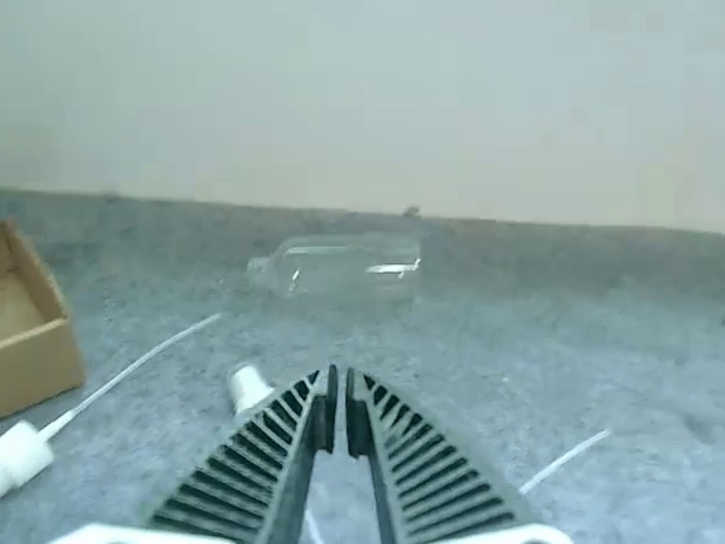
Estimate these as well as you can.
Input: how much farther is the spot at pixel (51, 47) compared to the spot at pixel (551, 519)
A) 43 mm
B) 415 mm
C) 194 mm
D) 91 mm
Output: C
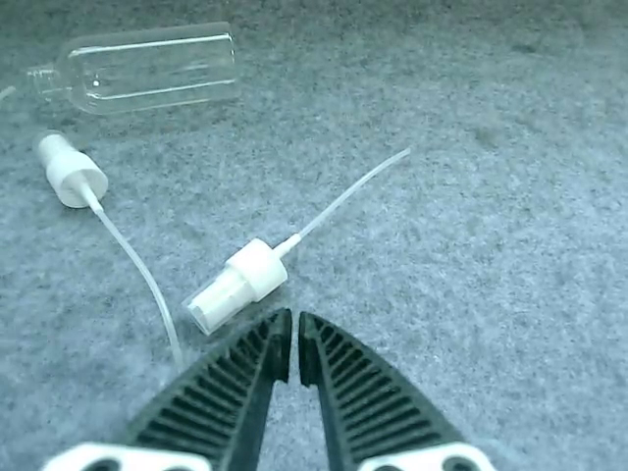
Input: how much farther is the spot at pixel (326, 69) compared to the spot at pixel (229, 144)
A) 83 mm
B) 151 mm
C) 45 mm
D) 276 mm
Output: C
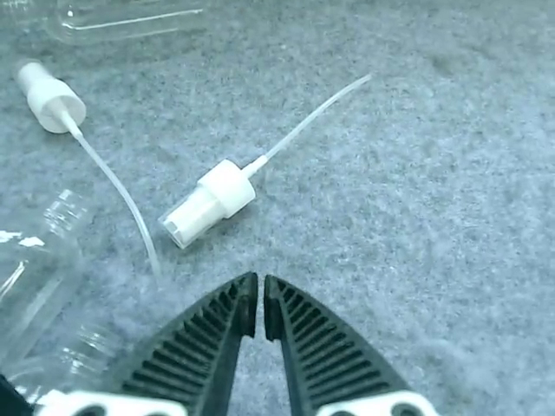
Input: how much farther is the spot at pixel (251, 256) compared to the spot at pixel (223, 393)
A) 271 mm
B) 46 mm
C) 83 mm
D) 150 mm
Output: C
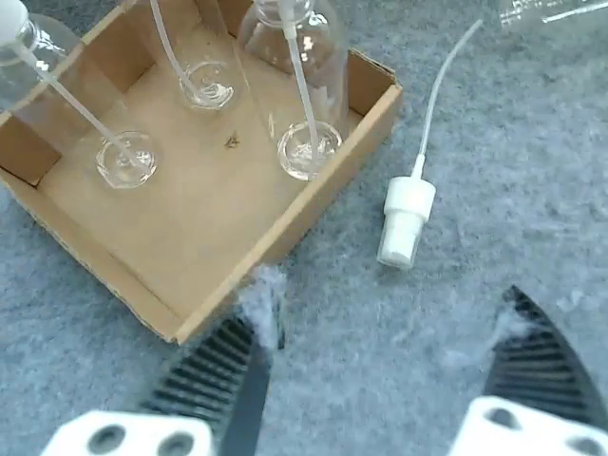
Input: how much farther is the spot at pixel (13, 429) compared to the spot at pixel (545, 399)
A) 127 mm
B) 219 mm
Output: A
